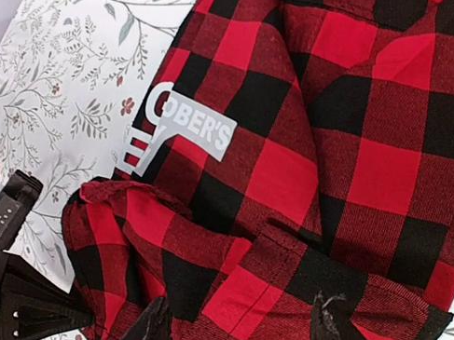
How far apart sideways are the gripper tips and the white printed label at pixel [184, 131], and in what direction?
Answer: The lateral move that lines the hand up with the white printed label at pixel [184, 131] is 0.038 m to the left.
Given the gripper's current pointing direction, how far ahead of the fingertips is the white printed label at pixel [184, 131]?
Answer: Measured along the approach axis, the fingertips are short of the white printed label at pixel [184, 131] by 0.152 m.
